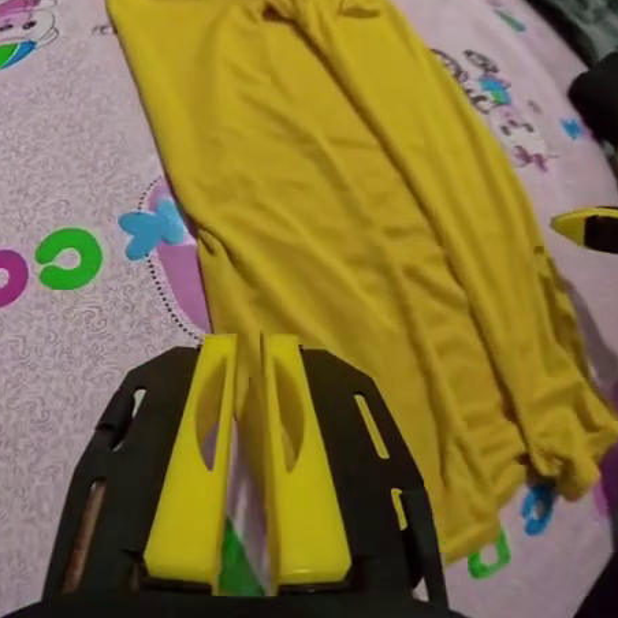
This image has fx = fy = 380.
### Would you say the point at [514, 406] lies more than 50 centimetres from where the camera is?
No.

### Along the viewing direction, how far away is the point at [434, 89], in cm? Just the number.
32.4

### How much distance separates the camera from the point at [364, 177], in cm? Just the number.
26.8

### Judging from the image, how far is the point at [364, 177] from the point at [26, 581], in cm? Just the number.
33.7

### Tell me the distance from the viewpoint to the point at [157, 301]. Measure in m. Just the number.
0.204

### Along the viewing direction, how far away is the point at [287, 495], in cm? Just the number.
7.1

